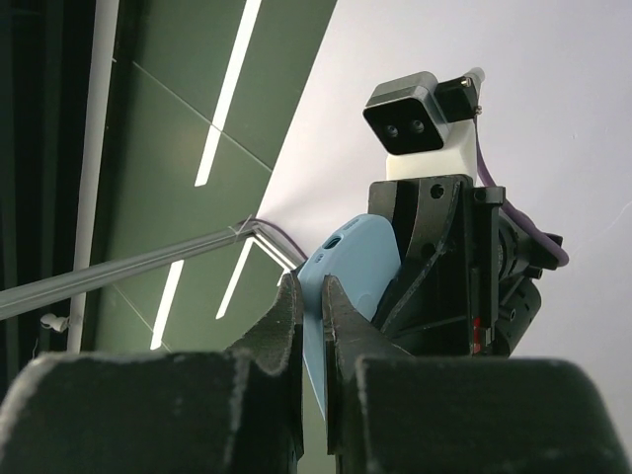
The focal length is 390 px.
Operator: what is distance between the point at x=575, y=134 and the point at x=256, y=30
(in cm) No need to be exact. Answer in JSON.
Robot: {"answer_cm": 116}
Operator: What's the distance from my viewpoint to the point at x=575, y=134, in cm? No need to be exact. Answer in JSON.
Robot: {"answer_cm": 56}
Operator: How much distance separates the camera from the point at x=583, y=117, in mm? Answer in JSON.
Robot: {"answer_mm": 549}
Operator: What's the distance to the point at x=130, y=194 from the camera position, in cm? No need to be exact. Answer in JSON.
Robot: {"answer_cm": 196}
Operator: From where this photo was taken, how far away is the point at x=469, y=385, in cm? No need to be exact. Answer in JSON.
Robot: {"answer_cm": 3}
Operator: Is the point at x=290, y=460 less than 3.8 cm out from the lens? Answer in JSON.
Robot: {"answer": false}
